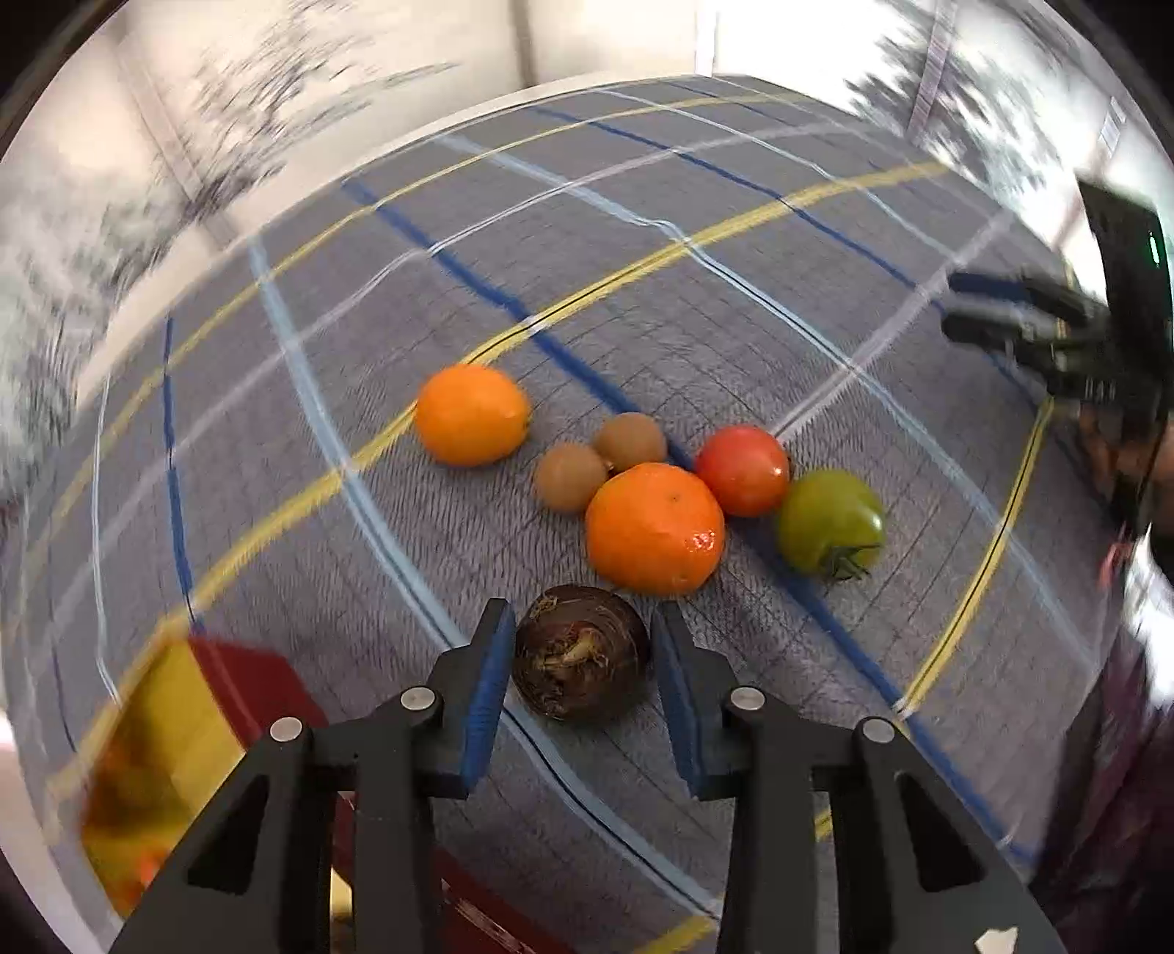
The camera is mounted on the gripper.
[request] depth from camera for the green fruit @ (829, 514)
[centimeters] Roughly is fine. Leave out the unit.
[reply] 12
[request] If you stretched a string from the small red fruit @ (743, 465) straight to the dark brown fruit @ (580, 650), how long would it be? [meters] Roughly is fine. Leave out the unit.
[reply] 0.07
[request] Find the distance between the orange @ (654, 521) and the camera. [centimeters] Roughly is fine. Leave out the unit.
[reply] 12
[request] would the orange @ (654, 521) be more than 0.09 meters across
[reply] No
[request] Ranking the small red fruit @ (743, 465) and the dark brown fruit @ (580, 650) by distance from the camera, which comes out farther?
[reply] small red fruit
